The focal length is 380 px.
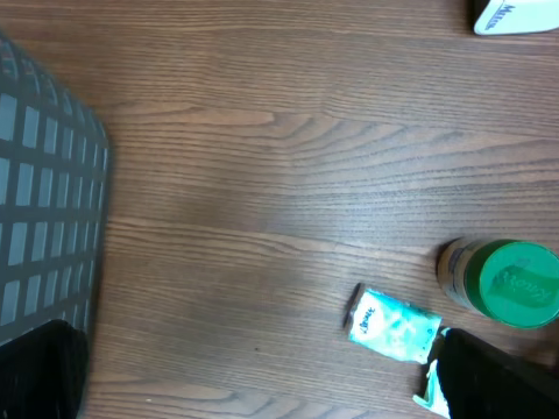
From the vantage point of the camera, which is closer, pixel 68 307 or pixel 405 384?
pixel 68 307

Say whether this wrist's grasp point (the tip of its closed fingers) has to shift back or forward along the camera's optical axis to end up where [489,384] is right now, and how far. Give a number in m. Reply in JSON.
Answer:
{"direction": "back", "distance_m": 0.018}

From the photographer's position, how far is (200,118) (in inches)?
15.28

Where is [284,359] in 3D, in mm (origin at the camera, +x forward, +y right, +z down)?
(378, 5, 150)

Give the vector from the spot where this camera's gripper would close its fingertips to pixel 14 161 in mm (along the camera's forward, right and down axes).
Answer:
(116, -149, -62)

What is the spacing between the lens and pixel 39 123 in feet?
0.77

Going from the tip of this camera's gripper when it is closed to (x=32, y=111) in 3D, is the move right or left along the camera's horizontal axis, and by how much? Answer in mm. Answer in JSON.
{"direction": "left", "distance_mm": 147}

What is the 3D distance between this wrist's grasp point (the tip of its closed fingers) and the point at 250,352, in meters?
0.31

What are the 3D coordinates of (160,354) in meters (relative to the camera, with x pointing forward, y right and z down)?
(0.382, -0.123, 0.149)

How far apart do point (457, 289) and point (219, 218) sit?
0.747 ft

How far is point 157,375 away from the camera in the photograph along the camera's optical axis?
381 mm

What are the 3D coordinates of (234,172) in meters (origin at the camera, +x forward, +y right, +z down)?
(0.385, -0.046, -0.037)

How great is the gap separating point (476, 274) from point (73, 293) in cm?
33.0

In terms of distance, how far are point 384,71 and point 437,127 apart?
0.08 metres

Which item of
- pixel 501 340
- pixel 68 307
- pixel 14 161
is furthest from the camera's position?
pixel 501 340

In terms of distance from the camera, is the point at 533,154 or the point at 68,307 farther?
the point at 533,154

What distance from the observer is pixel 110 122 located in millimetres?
390

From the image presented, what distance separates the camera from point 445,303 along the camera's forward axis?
1.234 feet

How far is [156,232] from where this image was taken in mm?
385

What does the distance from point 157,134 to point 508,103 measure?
35.2 centimetres

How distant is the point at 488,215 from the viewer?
0.38m

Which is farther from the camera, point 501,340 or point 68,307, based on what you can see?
point 501,340

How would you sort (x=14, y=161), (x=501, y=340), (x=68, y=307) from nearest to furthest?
(x=14, y=161) < (x=68, y=307) < (x=501, y=340)

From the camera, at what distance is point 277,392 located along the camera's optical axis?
37.8 centimetres

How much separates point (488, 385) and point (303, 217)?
306 mm

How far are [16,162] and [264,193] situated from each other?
0.22 meters

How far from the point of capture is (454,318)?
375 millimetres
